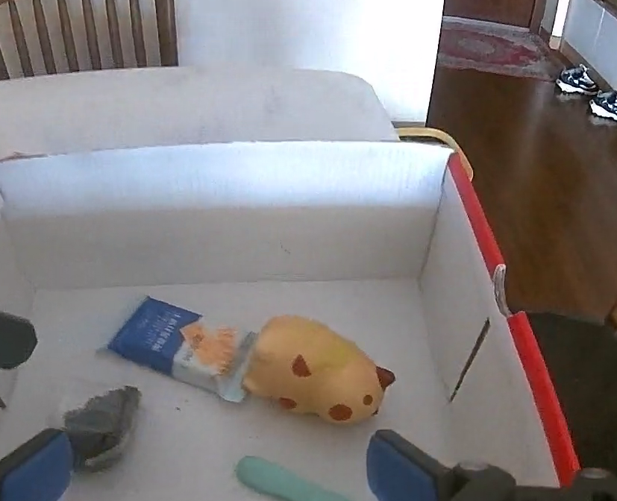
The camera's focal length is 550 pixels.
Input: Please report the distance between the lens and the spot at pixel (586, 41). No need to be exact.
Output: 2.26 metres
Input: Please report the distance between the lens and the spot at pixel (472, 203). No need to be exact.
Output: 0.27 metres
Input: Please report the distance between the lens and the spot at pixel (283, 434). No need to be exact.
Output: 0.28 metres
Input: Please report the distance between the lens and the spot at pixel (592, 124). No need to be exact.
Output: 2.02 metres
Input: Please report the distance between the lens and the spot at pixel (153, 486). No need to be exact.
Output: 0.25 metres
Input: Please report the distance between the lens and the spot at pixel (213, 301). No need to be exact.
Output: 0.34 metres
